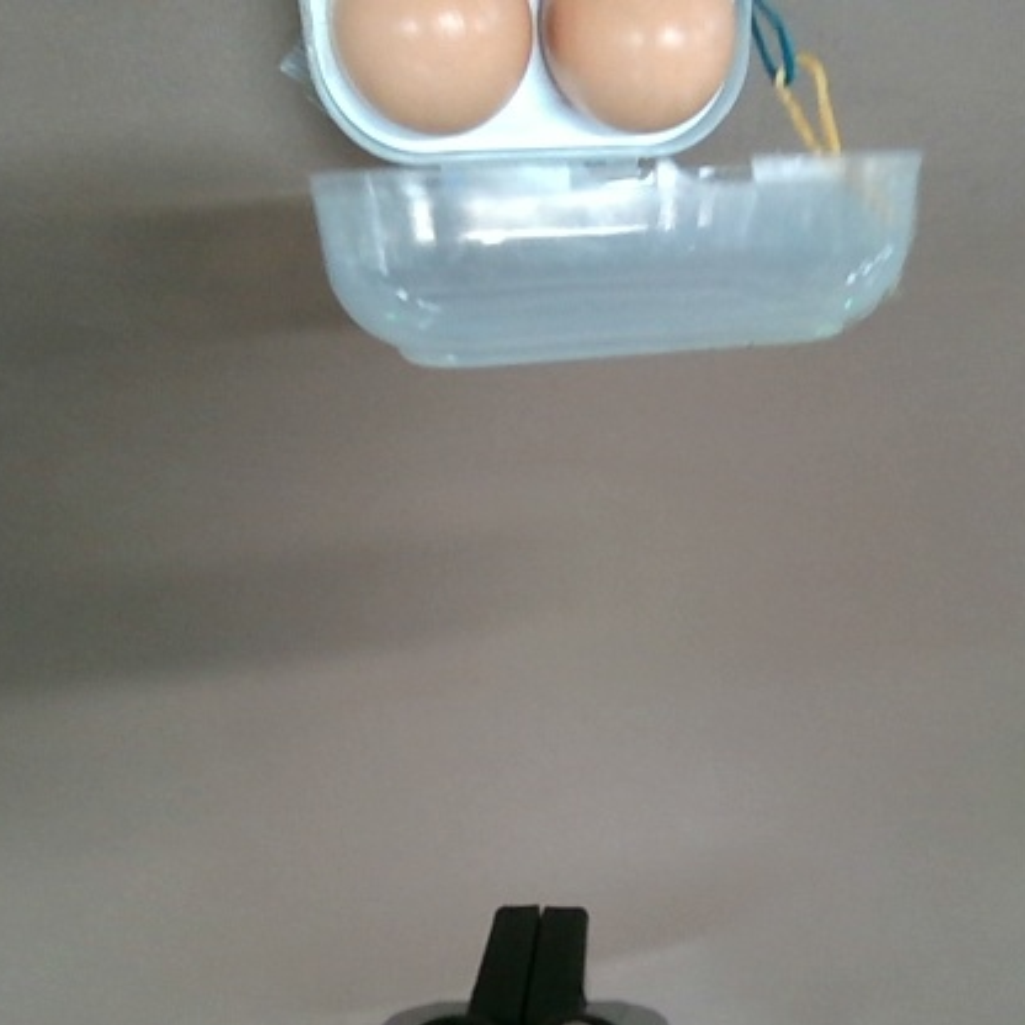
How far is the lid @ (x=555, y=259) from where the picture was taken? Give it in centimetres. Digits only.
14.4

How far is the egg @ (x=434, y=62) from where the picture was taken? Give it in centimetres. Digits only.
19.3

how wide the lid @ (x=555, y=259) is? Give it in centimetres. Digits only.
2.8

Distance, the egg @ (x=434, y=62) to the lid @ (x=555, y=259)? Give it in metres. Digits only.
0.081

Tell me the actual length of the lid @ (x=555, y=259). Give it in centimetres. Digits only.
9.6

